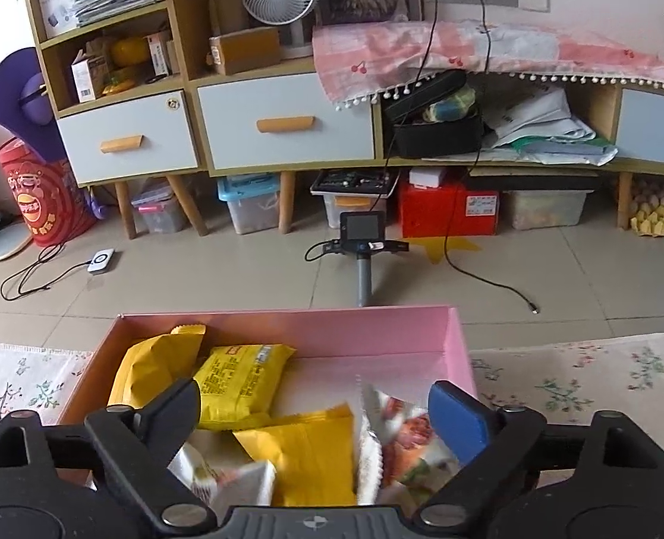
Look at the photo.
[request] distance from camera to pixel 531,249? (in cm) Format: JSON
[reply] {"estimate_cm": 94.8}
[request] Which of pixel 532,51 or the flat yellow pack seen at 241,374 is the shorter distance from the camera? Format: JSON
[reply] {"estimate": "flat yellow pack seen at 241,374"}
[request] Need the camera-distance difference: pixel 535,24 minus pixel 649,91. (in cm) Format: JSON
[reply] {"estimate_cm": 20.5}
